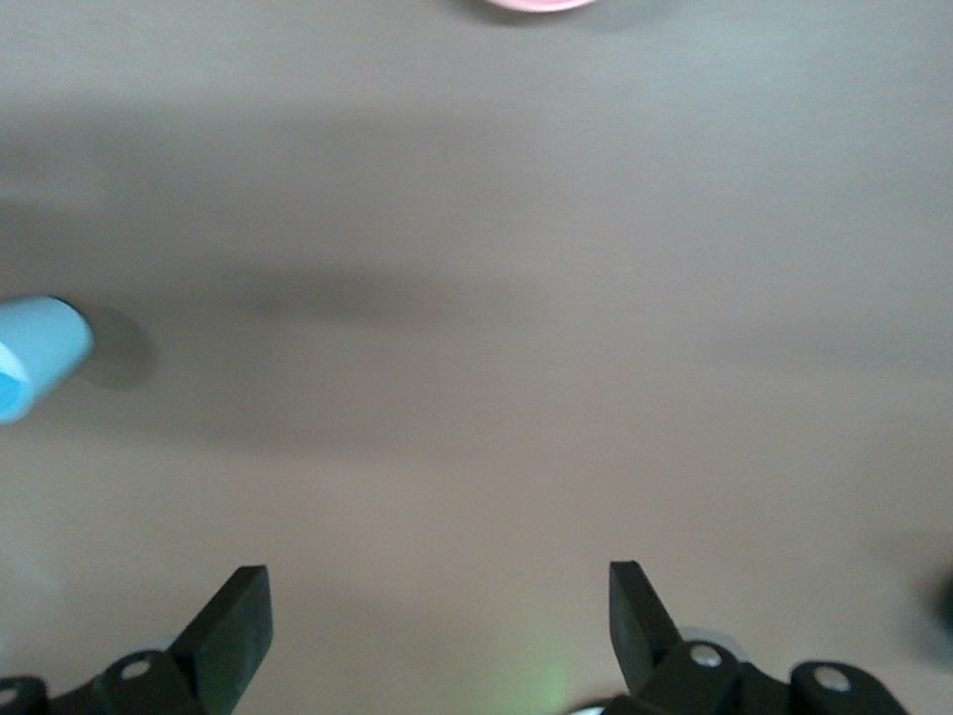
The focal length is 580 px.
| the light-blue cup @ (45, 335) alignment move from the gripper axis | Left 12.3 inches / up 1.8 inches. |
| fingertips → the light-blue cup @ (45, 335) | 16.4 inches. |
